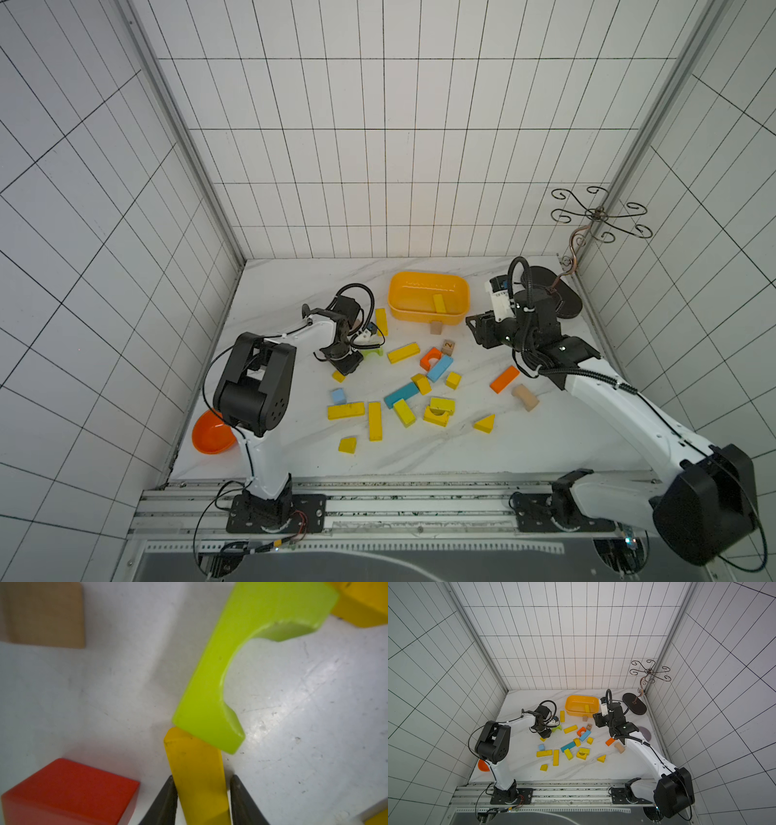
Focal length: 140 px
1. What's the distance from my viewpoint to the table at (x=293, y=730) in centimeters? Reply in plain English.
In camera coordinates, the table at (x=293, y=730) has a depth of 8.3 centimeters.
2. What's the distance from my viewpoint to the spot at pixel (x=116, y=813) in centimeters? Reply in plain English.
In camera coordinates, the spot at pixel (x=116, y=813) has a depth of 7.7 centimeters.
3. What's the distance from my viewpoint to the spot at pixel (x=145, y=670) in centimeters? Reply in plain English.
In camera coordinates, the spot at pixel (x=145, y=670) has a depth of 7.5 centimeters.
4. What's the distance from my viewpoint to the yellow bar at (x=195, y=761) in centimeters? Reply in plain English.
In camera coordinates, the yellow bar at (x=195, y=761) has a depth of 7.5 centimeters.
